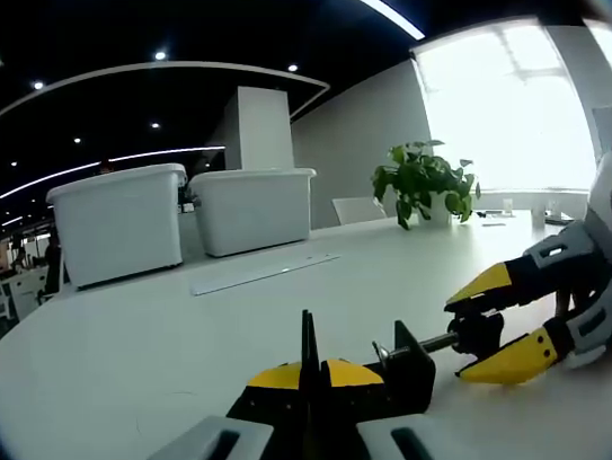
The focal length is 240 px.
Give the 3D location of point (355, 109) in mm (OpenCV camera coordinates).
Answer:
(687, -1729, 3043)

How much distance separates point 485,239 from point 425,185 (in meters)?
0.335

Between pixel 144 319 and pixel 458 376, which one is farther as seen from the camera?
pixel 144 319

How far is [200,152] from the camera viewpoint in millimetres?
4935

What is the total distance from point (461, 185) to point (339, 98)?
3193mm

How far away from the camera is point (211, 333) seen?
0.661 feet

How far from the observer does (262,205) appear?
0.709 m

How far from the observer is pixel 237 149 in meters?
2.834

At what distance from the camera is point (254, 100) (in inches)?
111.18

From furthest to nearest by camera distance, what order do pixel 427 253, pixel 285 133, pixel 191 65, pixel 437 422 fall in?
pixel 285 133 > pixel 191 65 > pixel 427 253 > pixel 437 422

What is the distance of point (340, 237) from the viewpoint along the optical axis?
2.600 feet

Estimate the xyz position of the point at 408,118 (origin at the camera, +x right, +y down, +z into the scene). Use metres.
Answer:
(1.171, -1.316, 2.368)

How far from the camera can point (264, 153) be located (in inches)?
114.22

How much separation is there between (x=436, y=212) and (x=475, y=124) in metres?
1.870

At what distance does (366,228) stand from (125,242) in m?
0.878

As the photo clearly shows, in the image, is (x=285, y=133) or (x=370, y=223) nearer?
(x=370, y=223)

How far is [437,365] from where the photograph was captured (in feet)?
0.373

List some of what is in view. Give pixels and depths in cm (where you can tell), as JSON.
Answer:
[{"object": "bright window", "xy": [500, 103]}, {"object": "green potted plant", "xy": [424, 183], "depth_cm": 73.0}, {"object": "clamp fixture", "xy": [399, 366], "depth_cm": 9.1}, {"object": "long flat strip", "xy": [265, 273], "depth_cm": 41.9}]
